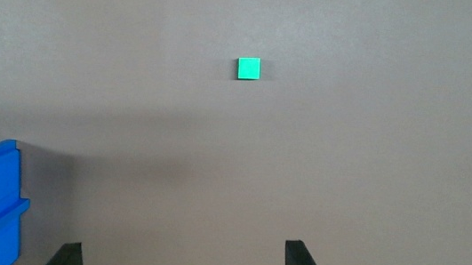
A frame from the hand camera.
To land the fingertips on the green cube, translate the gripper 9 cm right, 11 cm up and 42 cm forward.
